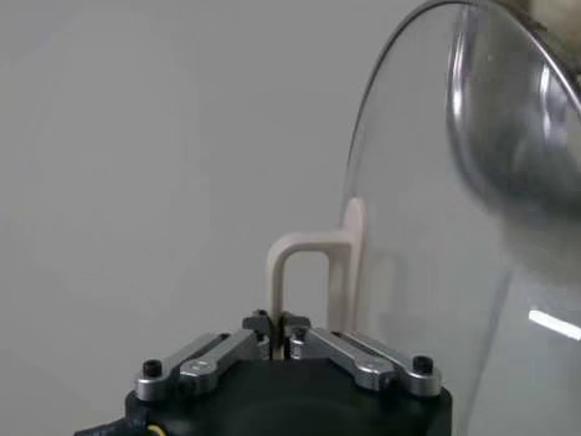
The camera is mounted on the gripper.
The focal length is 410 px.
Prompt: What distance is the surface at column 160, row 174 from the camera at?
[A] 97.6 cm [B] 31.6 cm [C] 17.9 cm [D] 55.5 cm
Response: D

Prompt: what is distance of the surface at column 342, row 93 to the camera
[A] 53.5 cm [B] 9.9 cm [C] 30.5 cm [D] 17.4 cm
Response: A

Prompt: Guess how far the surface at column 148, row 19 is from the lens.
[A] 80.1 cm [B] 51.0 cm
Response: B

Prompt: Range to the surface at column 307, row 191?
[A] 56.3 cm [B] 88.2 cm [C] 138.4 cm [D] 217.1 cm
Response: A

Prompt: From this vantage point, how far off is the surface at column 80, row 27?
[A] 51.0 cm [B] 24.6 cm [C] 35.4 cm
Response: A

Prompt: what depth is the surface at column 56, row 198 at
[A] 55.7 cm [B] 91.7 cm [C] 33.9 cm
Response: A

Prompt: How far apart, point to point, are the surface at column 160, row 174 and the surface at column 148, row 19?
[A] 19.9 cm [B] 56.9 cm [C] 96.1 cm [D] 33.7 cm
Response: A

